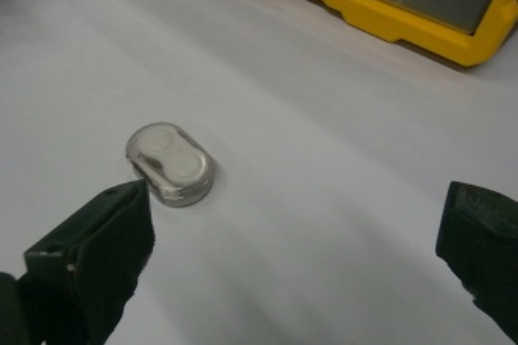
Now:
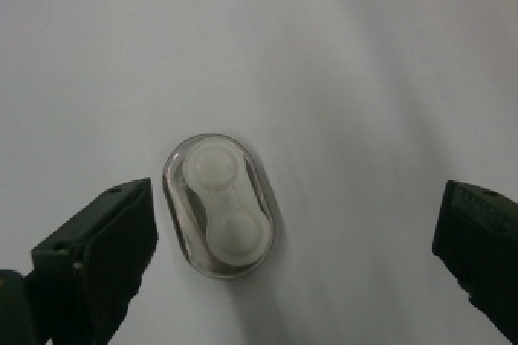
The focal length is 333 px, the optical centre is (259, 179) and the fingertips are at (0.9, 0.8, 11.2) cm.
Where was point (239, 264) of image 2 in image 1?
[191, 181]
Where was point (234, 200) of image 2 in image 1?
[175, 151]
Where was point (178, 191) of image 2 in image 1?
[140, 161]
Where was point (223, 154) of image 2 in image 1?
[162, 130]
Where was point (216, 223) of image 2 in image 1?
[168, 166]
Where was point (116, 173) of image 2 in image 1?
[103, 179]
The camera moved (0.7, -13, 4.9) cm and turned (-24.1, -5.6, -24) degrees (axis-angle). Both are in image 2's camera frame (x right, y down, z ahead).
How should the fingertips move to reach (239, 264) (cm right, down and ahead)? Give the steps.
Match in image 1: (191, 181)
Lens distortion: small
Without the rotation = (191, 181) rotated by (24.1, 5.6, 24) degrees = (255, 13)
Shift in y = 13 − 264 = -251 px
Pixels from centre = 13 − 179 = -166 px
Depth = (focal length × move down − pixels from centre × move ahead) / shift = (333 × (-13) − (-166) × 4.9) / (-251) = (-4329 − (-813.4)) / (-251) = -3515.6 / (-251) = 14.0 cm
Right of the camera = (x − centre x) × depth / focal length = (239 − 259) × 14.0 / 333 = -0.8 cm
Down from the camera = (y − centre y) × depth / focal length = (264 − 179) × 14.0 / 333 = 3.6 cm
From the fingertips = (right, down, depth) − fingertips = (-0.8, 3.6, 14.0) − (0.9, 0.8, 11.2) = (-1.7, 2.8, 2.8) cm
Between the fingers? no
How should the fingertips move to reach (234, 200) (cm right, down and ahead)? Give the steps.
Match in image 1: (175, 151)
Lens distortion: small
Without the rotation = (175, 151) rotated by (24.1, 5.6, 24) degrees = (251, -30)
Shift in y = -30 − 200 = -230 px
Pixels from centre = -30 − 179 = -209 px
Depth = (focal length × move down − pixels from centre × move ahead) / shift = (333 × (-13) − (-209) × 4.9) / (-230) = (-4329 − (-1024.1)) / (-230) = -3304.9 / (-230) = 14.4 cm
Right of the camera = (x − centre x) × depth / focal length = (234 − 259) × 14.4 / 333 = -1.1 cm
Down from the camera = (y − centre y) × depth / focal length = (200 − 179) × 14.4 / 333 = 0.9 cm
From the fingertips = (right, down, depth) − fingertips = (-1.1, 0.9, 14.4) − (0.9, 0.8, 11.2) = (-2.0, 0.1, 3.2) cm
Between the fingers? no
